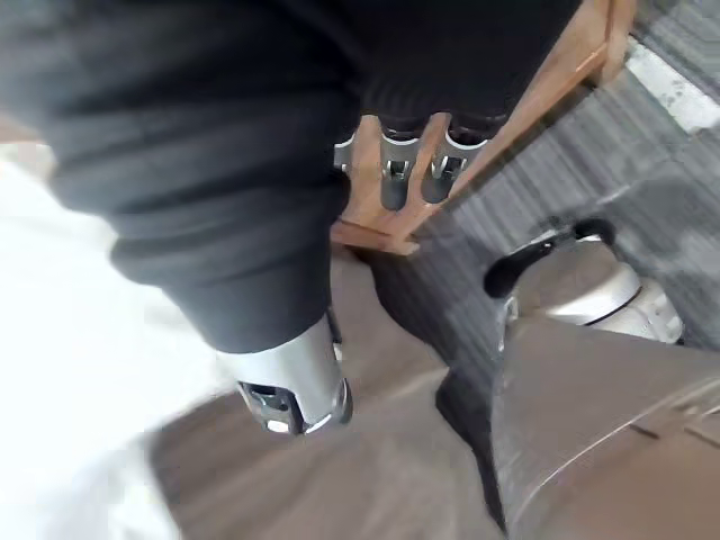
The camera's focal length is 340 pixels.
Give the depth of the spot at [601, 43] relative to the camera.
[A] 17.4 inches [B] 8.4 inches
A
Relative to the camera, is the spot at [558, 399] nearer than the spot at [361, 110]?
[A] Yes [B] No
B
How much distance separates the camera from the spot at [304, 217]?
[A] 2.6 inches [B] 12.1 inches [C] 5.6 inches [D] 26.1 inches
A
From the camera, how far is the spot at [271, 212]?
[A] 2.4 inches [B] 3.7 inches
A
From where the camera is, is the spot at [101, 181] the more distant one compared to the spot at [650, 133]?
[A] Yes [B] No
B
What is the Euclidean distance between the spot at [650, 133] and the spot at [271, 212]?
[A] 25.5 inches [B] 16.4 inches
A
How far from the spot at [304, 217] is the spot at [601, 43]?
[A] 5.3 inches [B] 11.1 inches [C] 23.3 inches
C
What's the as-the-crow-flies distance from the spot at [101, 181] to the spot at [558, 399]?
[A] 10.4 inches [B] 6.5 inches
B
